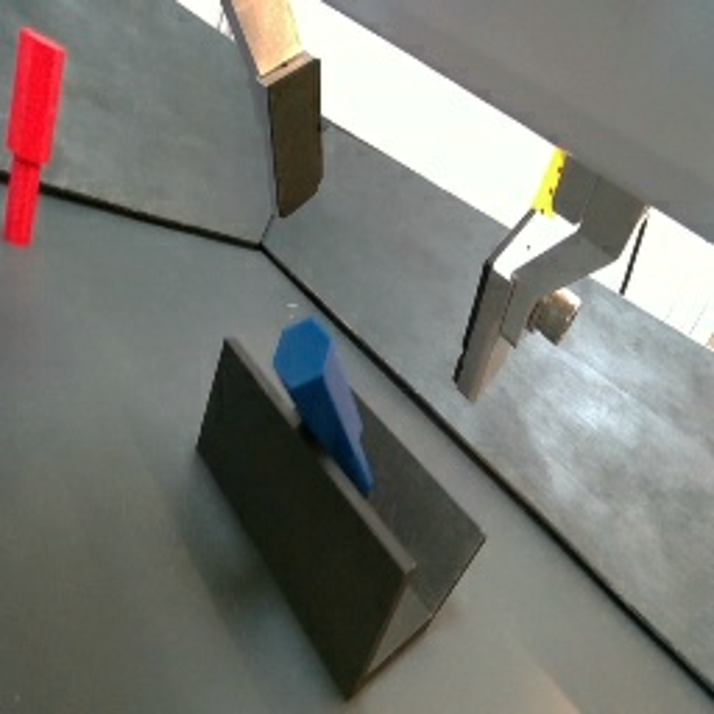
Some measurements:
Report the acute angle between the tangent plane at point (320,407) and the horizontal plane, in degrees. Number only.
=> 60
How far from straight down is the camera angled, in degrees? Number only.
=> 72
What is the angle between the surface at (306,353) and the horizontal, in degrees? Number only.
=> 54
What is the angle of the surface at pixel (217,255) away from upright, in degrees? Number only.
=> 90
